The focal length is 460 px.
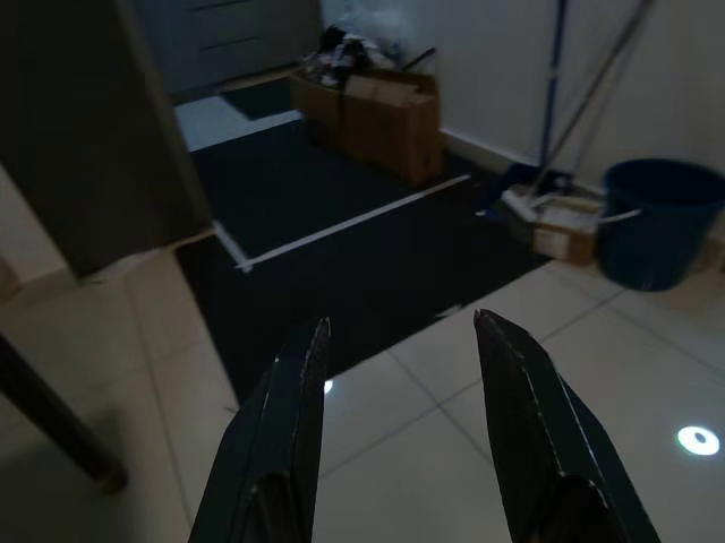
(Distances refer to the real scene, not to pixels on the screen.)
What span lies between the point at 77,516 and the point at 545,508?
1.078m

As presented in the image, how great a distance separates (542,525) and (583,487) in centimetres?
1.1

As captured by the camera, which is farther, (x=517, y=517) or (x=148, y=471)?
(x=148, y=471)

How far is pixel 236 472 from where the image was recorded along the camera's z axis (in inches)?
2.63

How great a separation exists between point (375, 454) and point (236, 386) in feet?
1.214

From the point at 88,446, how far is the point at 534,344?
98.5 centimetres

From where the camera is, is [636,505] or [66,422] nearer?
[636,505]

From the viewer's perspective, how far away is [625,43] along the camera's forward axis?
113.4cm

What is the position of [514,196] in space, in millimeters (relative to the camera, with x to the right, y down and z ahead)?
(450, -227, 1396)

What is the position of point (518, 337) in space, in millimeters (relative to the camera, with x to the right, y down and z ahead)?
(30, 13, 91)

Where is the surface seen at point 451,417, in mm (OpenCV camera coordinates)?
(172, 298, 933)

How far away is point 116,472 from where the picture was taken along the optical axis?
898 mm

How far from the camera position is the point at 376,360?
106.3 cm

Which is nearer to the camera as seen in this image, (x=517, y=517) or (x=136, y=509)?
(x=517, y=517)

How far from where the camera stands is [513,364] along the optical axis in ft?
0.277

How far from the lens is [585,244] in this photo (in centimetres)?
118.8

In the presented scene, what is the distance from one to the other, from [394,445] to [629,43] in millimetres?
1105

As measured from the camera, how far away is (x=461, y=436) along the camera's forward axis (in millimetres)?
901

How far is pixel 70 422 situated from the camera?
81.7 centimetres

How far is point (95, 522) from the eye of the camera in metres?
0.862
